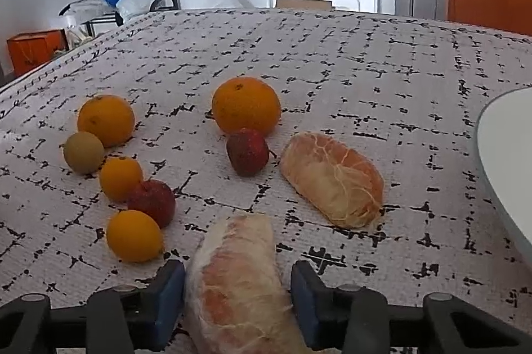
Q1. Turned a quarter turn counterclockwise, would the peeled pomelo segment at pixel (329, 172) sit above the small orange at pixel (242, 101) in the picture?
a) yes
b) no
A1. a

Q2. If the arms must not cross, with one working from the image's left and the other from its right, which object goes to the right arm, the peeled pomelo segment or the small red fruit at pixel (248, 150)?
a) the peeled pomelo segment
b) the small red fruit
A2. a

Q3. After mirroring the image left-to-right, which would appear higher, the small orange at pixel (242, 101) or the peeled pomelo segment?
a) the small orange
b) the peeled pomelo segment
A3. a

